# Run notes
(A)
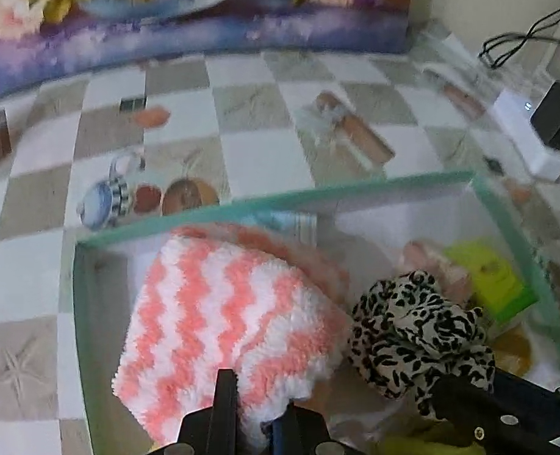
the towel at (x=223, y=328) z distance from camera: 12.0 cm.
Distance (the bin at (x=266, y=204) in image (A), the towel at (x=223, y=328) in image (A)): 11.7 cm.
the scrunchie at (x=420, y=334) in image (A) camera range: 14.8 cm.
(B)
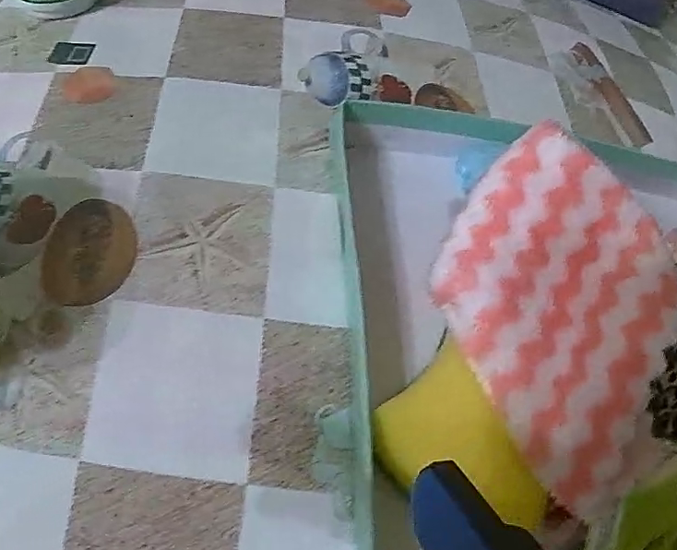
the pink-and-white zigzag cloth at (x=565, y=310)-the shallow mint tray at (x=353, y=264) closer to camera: The pink-and-white zigzag cloth.
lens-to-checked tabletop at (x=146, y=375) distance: 20.3 cm.
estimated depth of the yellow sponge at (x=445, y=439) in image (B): 18.6 cm.
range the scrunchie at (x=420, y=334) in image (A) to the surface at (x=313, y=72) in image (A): 29.9 cm.
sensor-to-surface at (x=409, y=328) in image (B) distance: 23.5 cm.
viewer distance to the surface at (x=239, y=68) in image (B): 29.3 cm.
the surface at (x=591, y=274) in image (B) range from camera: 17.9 cm.
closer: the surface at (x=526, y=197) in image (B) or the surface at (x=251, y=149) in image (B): The surface at (x=526, y=197) in image (B).
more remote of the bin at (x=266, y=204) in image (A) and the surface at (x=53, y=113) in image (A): The surface at (x=53, y=113) in image (A).
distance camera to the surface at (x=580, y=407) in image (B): 16.2 cm.
